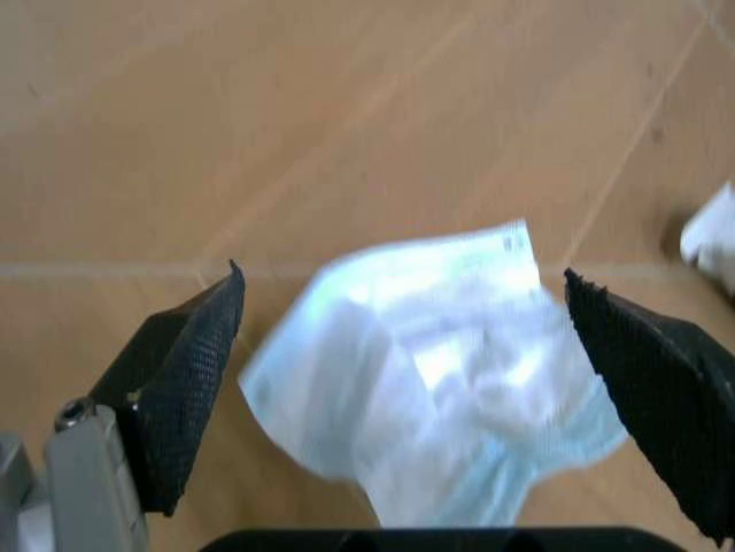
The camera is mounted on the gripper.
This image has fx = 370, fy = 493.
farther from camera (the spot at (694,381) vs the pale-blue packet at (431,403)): The pale-blue packet at (431,403)
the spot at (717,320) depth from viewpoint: 21cm
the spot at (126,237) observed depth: 20cm
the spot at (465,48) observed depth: 29cm
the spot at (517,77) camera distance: 28cm
